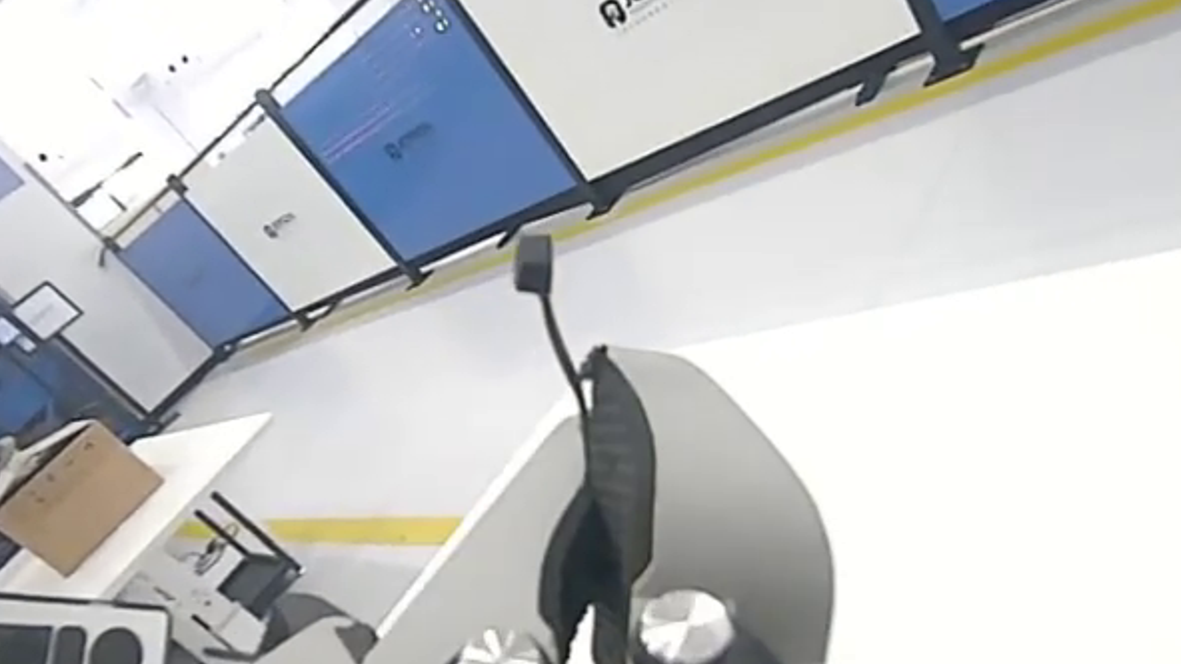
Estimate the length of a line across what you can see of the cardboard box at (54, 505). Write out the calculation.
Physical span ≈ 23.0 cm
Opposite edges: (17, 543), (119, 441)
Span in the image = sqrt((119 - 17)^2 + (543 - 441)^2) = 144 px
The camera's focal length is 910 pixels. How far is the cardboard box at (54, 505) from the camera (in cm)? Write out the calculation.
Depth = focal length * physical span / span in the image = 910 * 23.0 / 144 = 145.3 cm
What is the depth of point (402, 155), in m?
3.622
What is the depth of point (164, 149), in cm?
519.1
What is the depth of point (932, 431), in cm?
46.1
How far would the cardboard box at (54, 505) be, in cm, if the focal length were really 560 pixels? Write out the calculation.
Depth = focal length * physical span / span in the image = 560 * 23.0 / 144 = 89.4 cm
